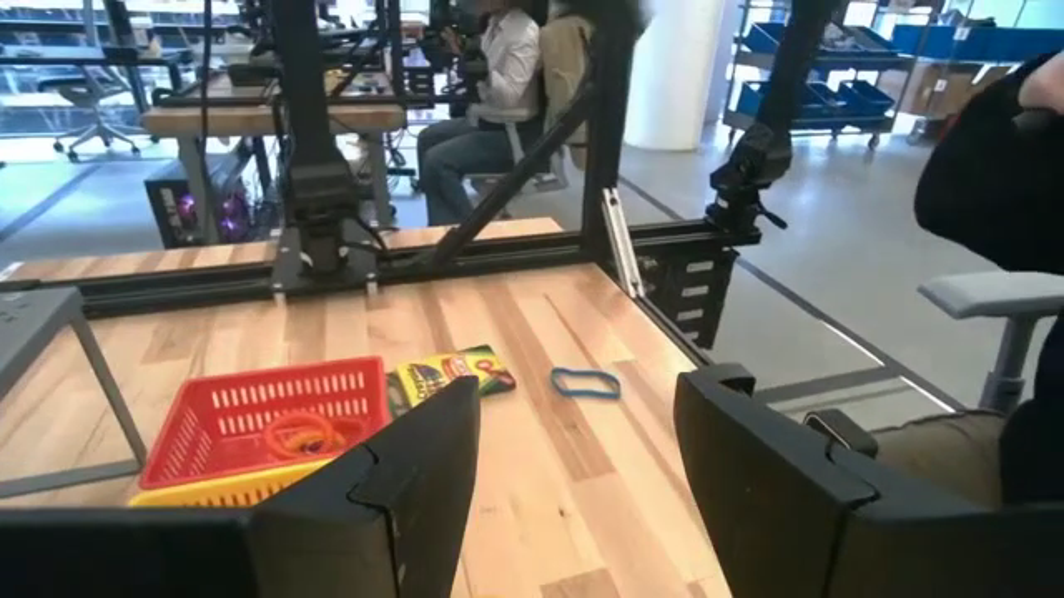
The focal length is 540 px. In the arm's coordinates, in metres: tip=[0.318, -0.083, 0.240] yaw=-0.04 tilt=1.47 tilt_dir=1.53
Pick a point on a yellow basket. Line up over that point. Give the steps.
Yellow basket: at (238, 490)
Where the gripper would land: below the picture
Error right in the picture: about -0.196 m
Error up in the picture: about 0.160 m
Picture right, in the arm's axes = (cos(yaw), sin(yaw)) = (cos(-0.04), sin(-0.04)) = (0.999, -0.040)
Picture up, in the arm's axes = (-sin(yaw), cos(yaw)) = (0.040, 0.999)
Move = error right * picture right + error up * picture up = -0.196 * (0.999, -0.040) + 0.160 * (0.040, 0.999) = (-0.189, 0.168) m
Goal = tip + move = (0.318, -0.083) + (-0.189, 0.168) = (0.129, 0.085) m
Distance to move = sqrt((-0.189)^2 + 0.168^2) = 0.253 m
Lined up to begin with (within 0.02 m)? 0.253 >= 0.02, so no
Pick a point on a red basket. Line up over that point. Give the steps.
Red basket: at (208, 447)
Where the gripper would land: below the picture
Error right in the picture: about -0.266 m
Error up in the picture: about 0.238 m
Picture right, in the arm's axes = (cos(yaw), sin(yaw)) = (cos(-0.04), sin(-0.04)) = (0.999, -0.040)
Picture up, in the arm's axes = (-sin(yaw), cos(yaw)) = (0.040, 0.999)
Move = error right * picture right + error up * picture up = -0.266 * (0.999, -0.040) + 0.238 * (0.040, 0.999) = (-0.256, 0.248) m
Goal = tip + move = (0.318, -0.083) + (-0.256, 0.248) = (0.062, 0.165) m
Distance to move = sqrt((-0.256)^2 + 0.248^2) = 0.356 m
Lined up to begin with (within 0.02 m)? 0.356 >= 0.02, so no
